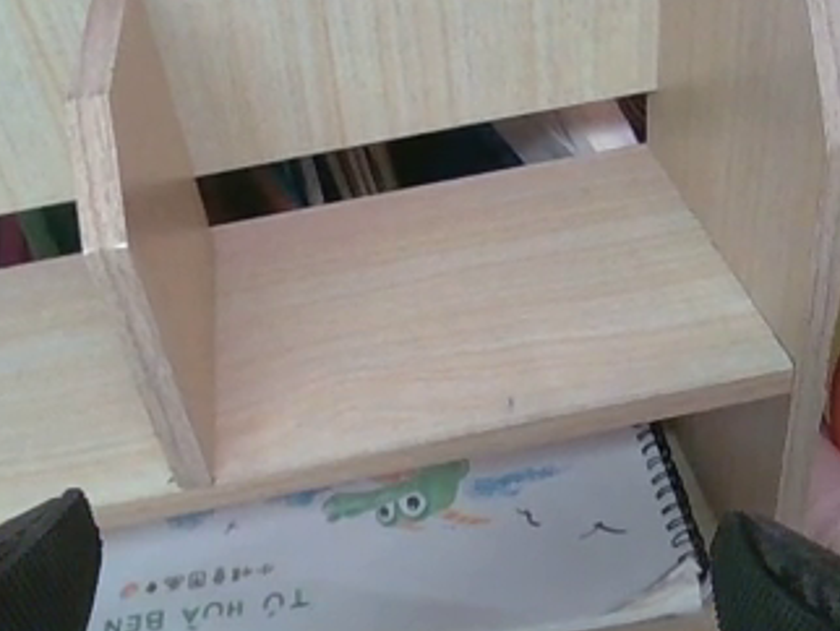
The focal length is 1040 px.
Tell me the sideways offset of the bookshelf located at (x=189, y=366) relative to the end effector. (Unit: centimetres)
Left 6.7 centimetres
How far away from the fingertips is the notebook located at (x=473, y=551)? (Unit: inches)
10.8 inches
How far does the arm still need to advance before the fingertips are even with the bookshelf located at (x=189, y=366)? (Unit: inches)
4.8 inches
